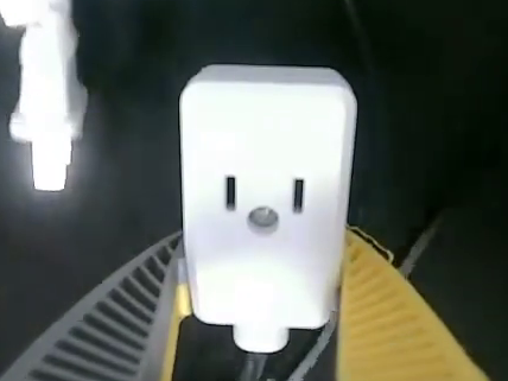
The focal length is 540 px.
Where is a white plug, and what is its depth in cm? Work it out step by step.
Location: (266, 131)
Endpoints: (183, 208), (347, 208)
Size in pixels = 347 - 183 = 164 px
Actual size: about 3.3 cm
Distance from the camera = focal length * actual size / size in pixels = 540 * 3.3 / 164 = 10.9 cm
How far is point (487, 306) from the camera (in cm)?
16.7
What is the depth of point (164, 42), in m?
0.13
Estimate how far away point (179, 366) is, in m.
0.18
